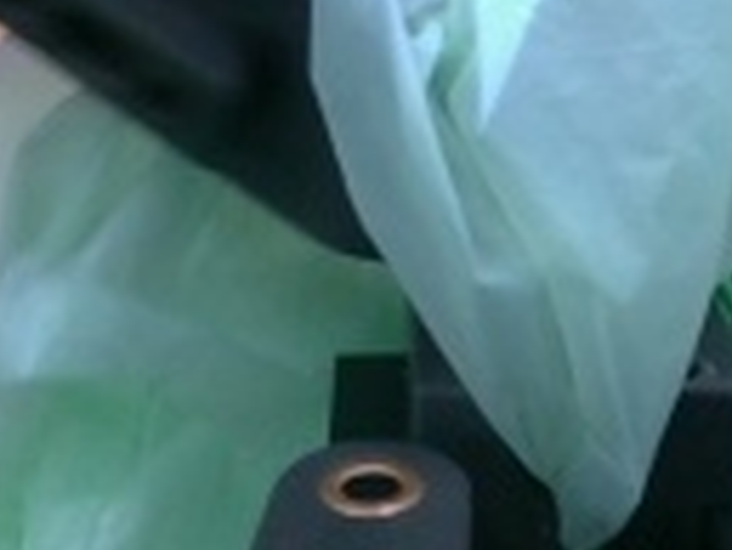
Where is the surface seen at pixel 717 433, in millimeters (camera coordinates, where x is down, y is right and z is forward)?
(10, 23, 81)

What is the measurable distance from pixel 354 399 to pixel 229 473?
26mm

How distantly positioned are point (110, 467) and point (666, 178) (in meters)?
0.062

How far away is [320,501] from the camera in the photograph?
0.070m

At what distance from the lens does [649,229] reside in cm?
7.8

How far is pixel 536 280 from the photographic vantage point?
3.07 inches

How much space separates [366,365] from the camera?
9.3 cm

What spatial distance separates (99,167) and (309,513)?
5.3cm

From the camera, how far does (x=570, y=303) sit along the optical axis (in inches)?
3.08

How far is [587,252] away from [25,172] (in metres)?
0.063

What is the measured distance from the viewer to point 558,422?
81 mm

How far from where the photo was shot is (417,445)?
0.075 metres

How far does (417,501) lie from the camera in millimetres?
70

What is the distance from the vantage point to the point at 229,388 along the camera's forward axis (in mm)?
112

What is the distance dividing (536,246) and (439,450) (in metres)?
0.015

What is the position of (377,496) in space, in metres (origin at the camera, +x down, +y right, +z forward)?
(0.013, 0.001, 0.073)

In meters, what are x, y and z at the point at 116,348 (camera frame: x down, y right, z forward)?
(0.007, -0.022, 0.113)
